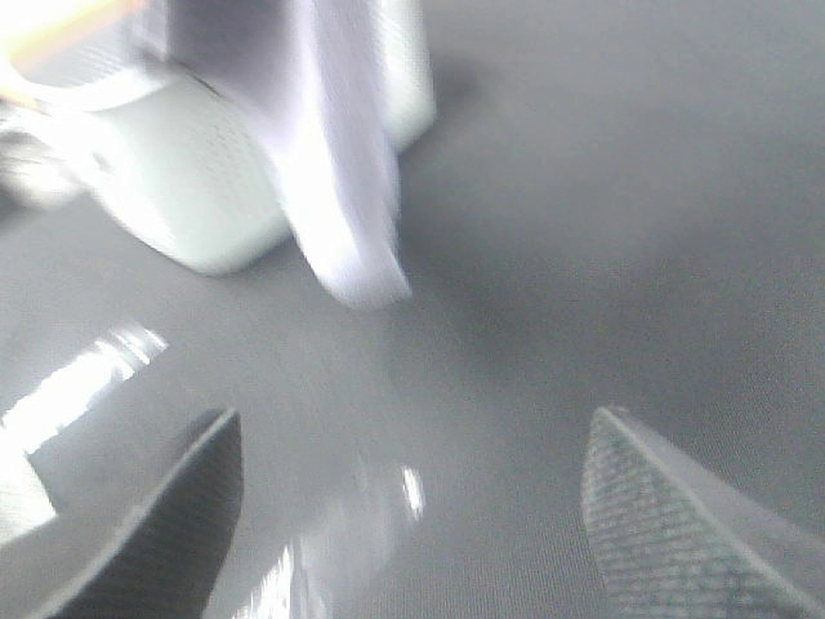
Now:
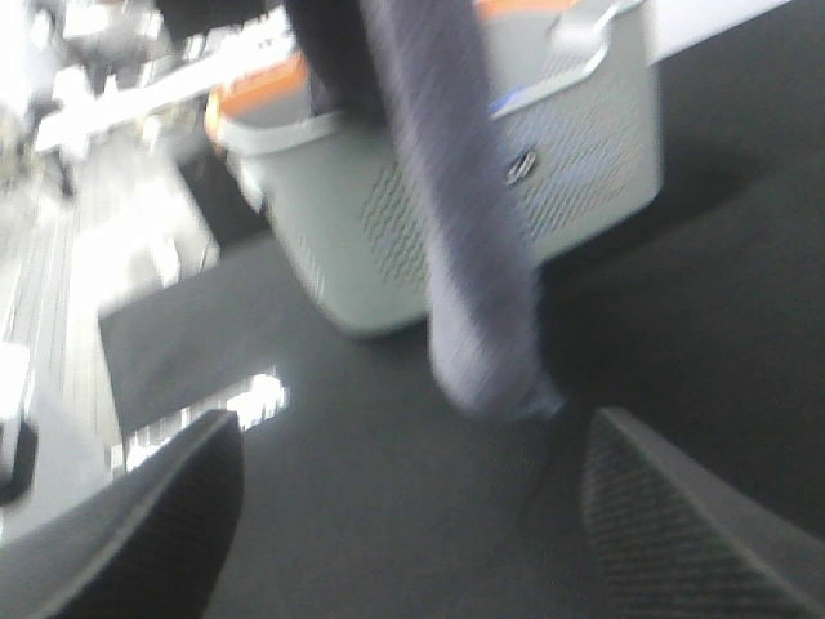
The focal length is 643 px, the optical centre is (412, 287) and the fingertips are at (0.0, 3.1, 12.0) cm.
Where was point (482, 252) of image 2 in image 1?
[364, 166]
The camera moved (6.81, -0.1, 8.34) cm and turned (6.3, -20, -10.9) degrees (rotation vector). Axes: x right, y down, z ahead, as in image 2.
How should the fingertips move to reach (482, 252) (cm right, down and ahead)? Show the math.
Match in image 1: (364, 166)
Lens distortion: small
With the camera's turn undone = (364, 166) rotated by (-6.3, 20, 10.9) degrees = (609, 250)
Parallax in x = 609 − 482 = 127 px
Pixels from centre = 609 − 412 = 197 px
Depth = (focal length × move right − pixels from centre × move ahead) / parallax = (643 × 6.81 − 197 × 8.34) / 127 = (4378.83 − 1642.98) / 127 = 2735.85 / 127 = 21.5 cm
Right of the camera = (x − centre x) × depth / focal length = (482 − 412) × 21.5 / 643 = 2.3 cm
Down from the camera = (y − centre y) × depth / focal length = (252 − 287) × 21.5 / 643 = -1.2 cm
Offset = (right, down, depth) − fingertips = (2.3, -1.2, 21.5) − (0.0, 3.1, 12.0) = (2.3, -4.3, 9.5) cm
If I closed now, would that point be between the fingertips? no
